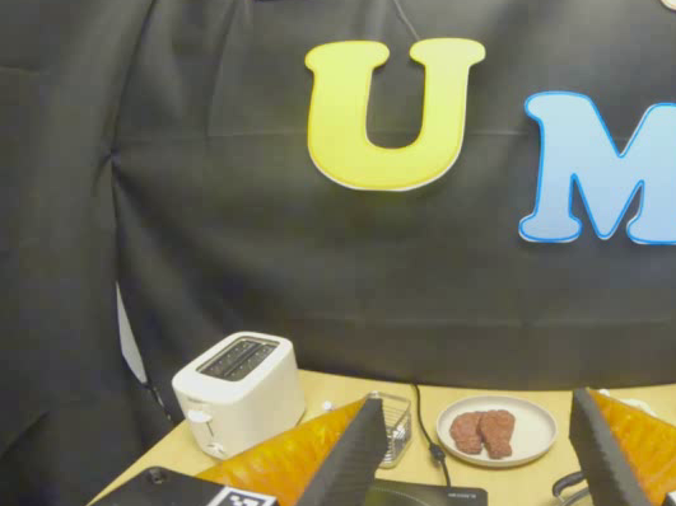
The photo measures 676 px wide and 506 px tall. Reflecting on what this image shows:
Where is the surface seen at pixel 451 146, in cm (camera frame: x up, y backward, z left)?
(20.0, -63.0, -18.2)

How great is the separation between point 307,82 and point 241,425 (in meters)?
0.644

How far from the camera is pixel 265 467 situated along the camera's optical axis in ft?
0.345

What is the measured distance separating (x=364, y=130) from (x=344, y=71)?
0.129 meters

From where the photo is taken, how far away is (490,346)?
714 mm

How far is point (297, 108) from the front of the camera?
2.327 ft

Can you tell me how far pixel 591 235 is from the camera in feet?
1.902

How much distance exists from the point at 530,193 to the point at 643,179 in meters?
0.203

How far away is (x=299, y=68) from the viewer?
69.2 cm

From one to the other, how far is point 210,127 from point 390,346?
2.028 ft

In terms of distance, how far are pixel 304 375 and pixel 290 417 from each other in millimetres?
224

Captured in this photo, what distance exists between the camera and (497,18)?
1.827 ft

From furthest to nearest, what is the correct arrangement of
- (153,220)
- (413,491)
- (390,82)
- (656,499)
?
(153,220)
(390,82)
(413,491)
(656,499)

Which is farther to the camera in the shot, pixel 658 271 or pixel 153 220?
pixel 153 220

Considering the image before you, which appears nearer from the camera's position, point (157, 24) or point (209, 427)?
point (209, 427)

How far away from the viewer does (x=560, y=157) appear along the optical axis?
0.566 m

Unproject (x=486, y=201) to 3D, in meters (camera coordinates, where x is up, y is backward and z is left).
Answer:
(0.096, -0.631, -0.243)

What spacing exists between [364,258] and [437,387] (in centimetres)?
33.5

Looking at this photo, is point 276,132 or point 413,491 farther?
point 276,132

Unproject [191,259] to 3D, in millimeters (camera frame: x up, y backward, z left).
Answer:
(-24, -900, 343)

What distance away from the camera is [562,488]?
1.210ft

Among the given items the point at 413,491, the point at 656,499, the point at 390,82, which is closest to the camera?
the point at 656,499

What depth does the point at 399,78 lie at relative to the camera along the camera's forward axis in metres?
0.655
